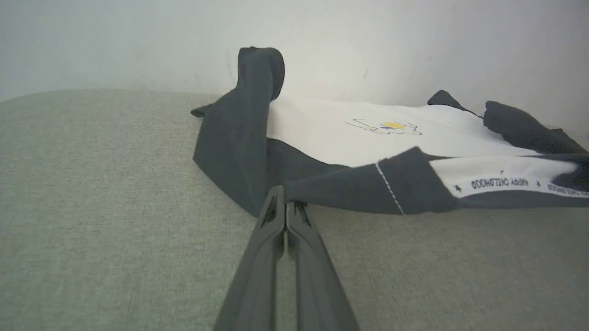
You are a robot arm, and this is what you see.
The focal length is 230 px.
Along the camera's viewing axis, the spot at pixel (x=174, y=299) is 119 mm out.
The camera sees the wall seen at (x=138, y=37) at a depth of 350 mm.
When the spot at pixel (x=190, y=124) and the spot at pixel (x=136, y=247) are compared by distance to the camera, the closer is the spot at pixel (x=136, y=247).
